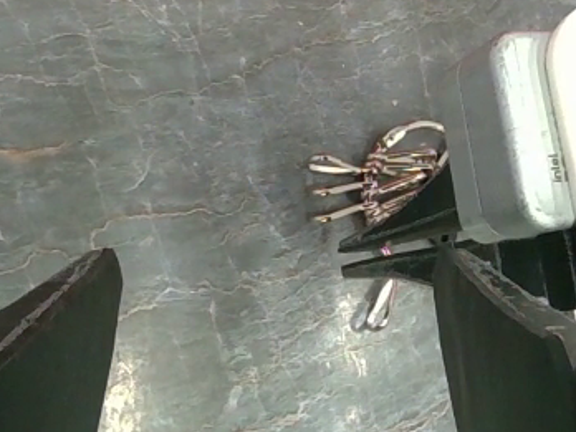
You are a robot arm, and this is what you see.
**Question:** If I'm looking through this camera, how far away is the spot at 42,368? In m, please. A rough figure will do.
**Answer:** 0.10

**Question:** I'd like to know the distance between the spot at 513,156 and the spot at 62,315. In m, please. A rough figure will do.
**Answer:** 0.09

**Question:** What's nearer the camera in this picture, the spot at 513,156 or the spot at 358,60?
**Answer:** spot at 513,156

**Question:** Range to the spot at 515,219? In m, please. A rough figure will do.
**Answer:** 0.14

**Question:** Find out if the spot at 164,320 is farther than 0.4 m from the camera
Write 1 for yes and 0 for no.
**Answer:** 0

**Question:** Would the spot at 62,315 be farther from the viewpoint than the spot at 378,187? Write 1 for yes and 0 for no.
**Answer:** 0

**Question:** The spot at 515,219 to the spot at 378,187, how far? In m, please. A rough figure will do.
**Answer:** 0.20

